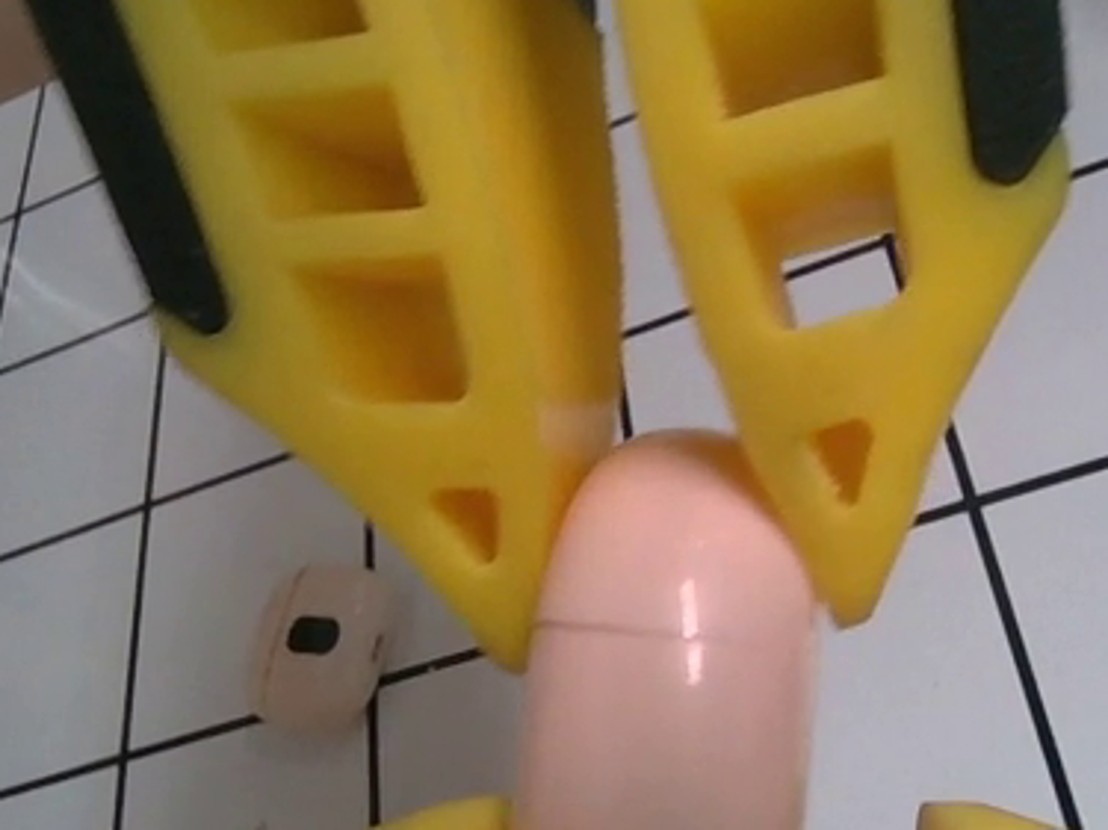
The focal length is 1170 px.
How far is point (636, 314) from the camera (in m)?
0.411
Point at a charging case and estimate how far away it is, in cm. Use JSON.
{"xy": [663, 813], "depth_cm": 7.6}
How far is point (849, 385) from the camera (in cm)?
7.9
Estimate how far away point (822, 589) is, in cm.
8.5
